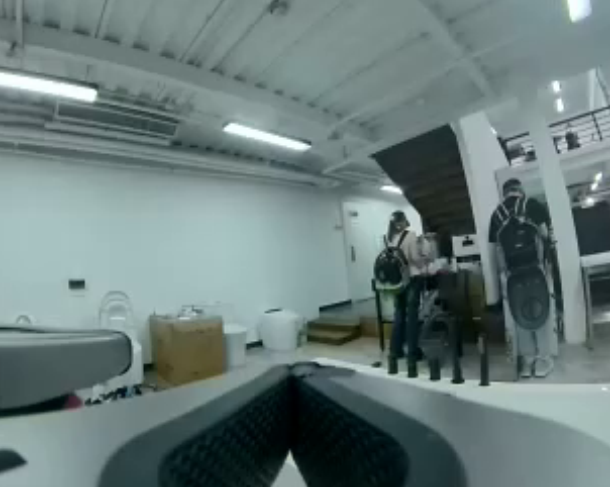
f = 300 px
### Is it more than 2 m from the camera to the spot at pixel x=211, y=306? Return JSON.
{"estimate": true}

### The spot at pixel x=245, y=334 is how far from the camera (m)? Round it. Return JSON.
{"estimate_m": 3.5}

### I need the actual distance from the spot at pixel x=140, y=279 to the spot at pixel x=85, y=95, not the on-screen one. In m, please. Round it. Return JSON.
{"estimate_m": 2.1}

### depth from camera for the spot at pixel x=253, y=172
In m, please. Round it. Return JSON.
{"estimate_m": 4.2}

